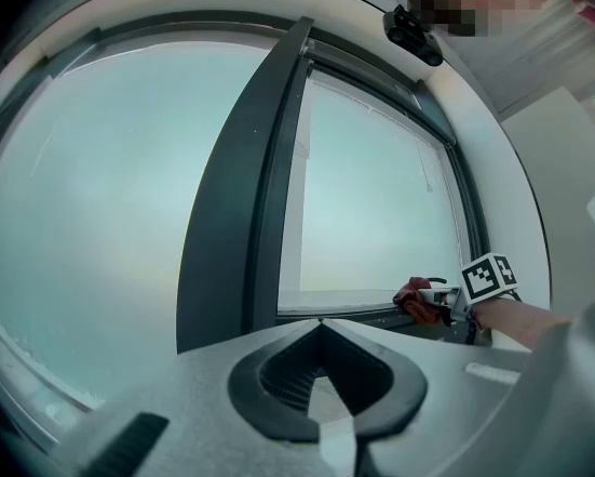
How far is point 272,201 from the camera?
0.801 ft

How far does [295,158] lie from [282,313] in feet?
1.100

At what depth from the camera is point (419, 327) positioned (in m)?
0.273

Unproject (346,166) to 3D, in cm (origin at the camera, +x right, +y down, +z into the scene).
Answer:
(12.9, -19.9, 41.2)

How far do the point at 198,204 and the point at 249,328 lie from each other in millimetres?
169

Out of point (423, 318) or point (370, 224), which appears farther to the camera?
point (370, 224)

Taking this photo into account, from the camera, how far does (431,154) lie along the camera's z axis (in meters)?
0.604

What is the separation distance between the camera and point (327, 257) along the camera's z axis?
0.340 m

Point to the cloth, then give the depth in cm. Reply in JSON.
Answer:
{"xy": [418, 296], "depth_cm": 28.1}

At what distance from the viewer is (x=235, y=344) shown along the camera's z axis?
0.075 m

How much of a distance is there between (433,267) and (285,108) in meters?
0.617

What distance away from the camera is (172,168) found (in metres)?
0.253

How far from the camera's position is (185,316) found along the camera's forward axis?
15.7 centimetres

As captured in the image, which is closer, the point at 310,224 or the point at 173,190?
the point at 173,190

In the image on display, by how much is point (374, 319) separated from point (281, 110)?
450mm

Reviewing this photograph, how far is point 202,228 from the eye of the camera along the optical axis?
183 millimetres

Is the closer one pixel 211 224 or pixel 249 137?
pixel 211 224

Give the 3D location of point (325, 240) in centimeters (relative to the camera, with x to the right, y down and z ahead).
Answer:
(6.0, 0.5, 34.7)
